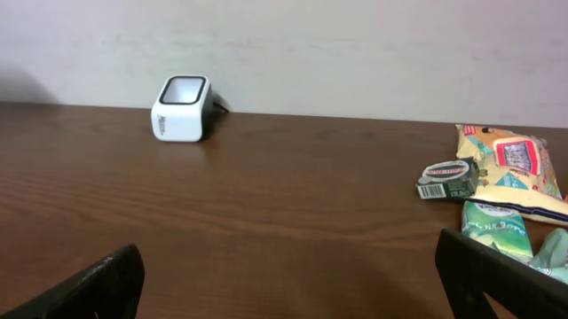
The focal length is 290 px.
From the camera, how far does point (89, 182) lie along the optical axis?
0.404 m

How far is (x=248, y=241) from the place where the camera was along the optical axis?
317mm

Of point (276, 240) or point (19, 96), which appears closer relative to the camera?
point (276, 240)

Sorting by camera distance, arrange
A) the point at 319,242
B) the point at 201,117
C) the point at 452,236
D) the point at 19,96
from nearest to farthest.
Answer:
the point at 452,236 → the point at 319,242 → the point at 201,117 → the point at 19,96

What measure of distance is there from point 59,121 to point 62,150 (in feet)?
0.465

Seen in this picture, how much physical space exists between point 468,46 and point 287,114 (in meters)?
0.345

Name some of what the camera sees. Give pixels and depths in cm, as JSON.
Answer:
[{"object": "printed barcode", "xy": [431, 191], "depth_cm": 36.2}]

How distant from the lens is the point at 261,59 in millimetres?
552

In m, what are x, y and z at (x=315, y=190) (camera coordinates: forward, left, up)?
(0.394, -0.046, -0.044)

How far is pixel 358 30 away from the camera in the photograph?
0.504 m

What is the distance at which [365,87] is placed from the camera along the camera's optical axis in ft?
1.814

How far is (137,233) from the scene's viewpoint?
325 millimetres

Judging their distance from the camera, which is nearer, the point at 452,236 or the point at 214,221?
the point at 452,236

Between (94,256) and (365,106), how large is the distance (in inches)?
19.63

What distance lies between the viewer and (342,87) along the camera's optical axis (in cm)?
56.0

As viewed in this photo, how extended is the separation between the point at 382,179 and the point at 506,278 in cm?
36.2

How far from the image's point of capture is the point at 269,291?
0.266 meters

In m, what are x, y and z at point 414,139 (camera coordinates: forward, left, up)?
(0.514, -0.239, 0.033)
